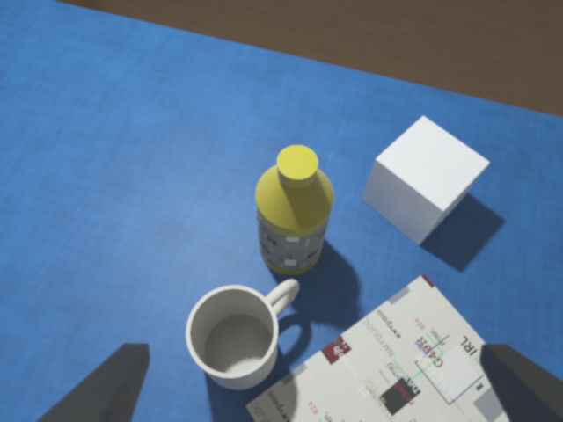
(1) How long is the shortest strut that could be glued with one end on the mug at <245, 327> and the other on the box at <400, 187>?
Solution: 132 mm
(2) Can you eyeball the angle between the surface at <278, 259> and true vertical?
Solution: 0°
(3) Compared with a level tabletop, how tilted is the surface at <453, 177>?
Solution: 0°
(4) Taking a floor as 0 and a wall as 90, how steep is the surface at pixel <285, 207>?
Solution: 58°
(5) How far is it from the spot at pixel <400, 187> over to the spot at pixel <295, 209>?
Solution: 130 mm
